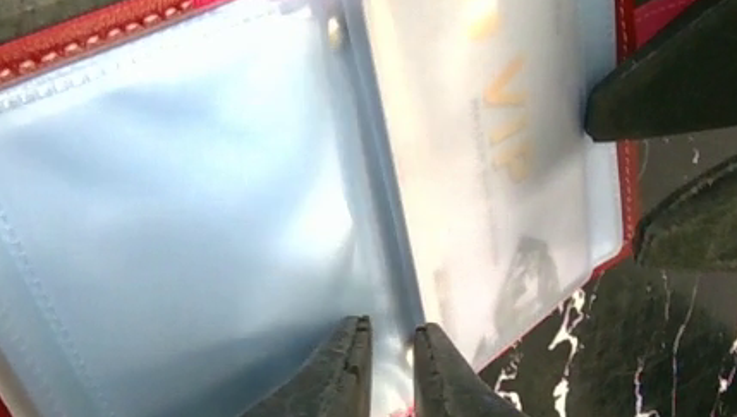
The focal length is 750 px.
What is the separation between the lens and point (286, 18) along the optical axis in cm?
11.8

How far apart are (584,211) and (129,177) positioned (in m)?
0.11

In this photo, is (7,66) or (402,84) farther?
(402,84)

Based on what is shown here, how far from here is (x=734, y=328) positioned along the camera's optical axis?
0.874 feet

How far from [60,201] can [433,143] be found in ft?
0.22

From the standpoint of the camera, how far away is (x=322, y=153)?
0.13m

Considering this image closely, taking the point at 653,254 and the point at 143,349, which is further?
the point at 653,254

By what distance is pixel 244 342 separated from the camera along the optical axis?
0.13 metres

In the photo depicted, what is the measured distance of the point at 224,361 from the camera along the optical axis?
0.12 metres

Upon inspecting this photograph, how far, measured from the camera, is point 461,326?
15.9cm

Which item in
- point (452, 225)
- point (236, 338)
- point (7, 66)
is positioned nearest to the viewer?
point (7, 66)

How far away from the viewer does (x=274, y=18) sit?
11.6 cm

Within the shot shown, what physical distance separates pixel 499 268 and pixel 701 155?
9.6 centimetres

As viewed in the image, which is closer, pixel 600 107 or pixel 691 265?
pixel 691 265

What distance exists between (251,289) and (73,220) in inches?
1.27

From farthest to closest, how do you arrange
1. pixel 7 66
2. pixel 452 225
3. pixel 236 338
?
1. pixel 452 225
2. pixel 236 338
3. pixel 7 66

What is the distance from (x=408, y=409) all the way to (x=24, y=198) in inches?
3.68

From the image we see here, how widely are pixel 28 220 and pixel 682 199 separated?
10.7 cm

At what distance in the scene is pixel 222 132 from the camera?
0.376 ft

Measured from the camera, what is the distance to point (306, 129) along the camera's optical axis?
0.12 meters

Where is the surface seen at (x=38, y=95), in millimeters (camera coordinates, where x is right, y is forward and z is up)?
(-42, 97, 14)

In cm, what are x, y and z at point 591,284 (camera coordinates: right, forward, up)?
(6.2, 20.2, -2.1)

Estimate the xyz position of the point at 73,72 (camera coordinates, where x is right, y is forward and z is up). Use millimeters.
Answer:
(-39, 100, 18)
